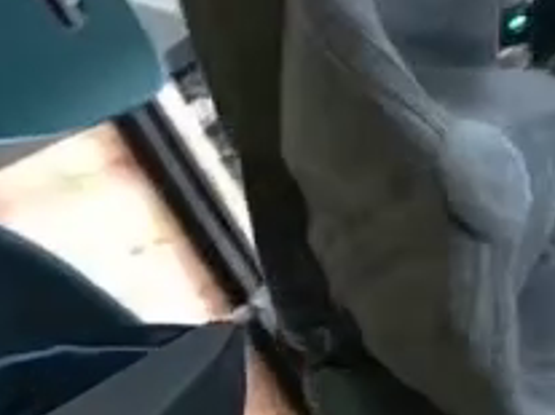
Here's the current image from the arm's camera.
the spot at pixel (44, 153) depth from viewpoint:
23.1in.
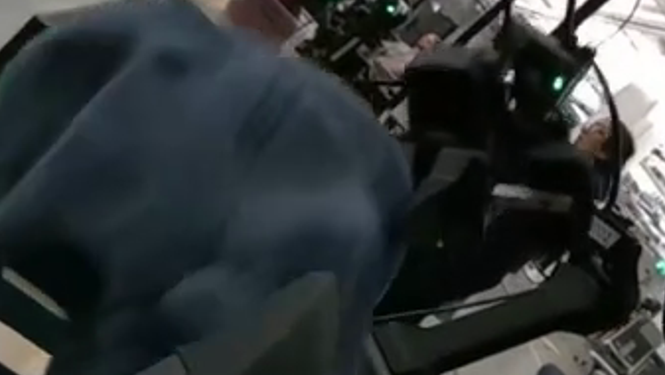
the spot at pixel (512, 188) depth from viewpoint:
14.8in.
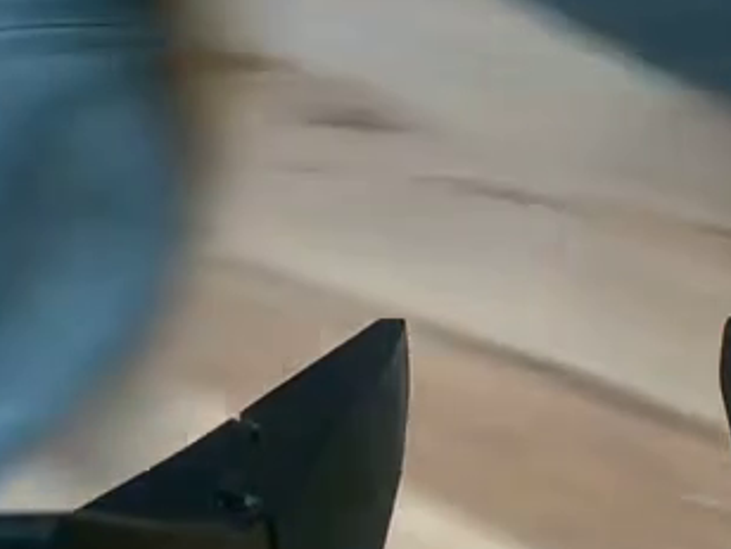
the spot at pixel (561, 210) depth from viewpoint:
6.3in.
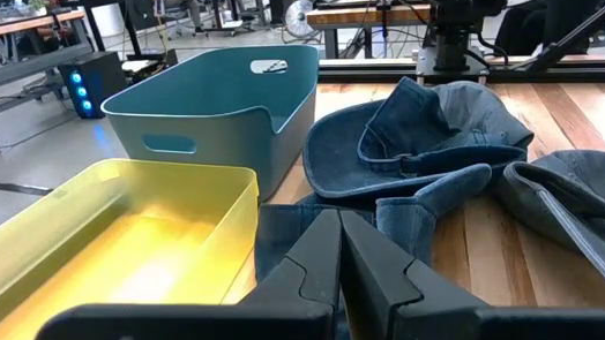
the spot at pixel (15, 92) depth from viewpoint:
145.0in.
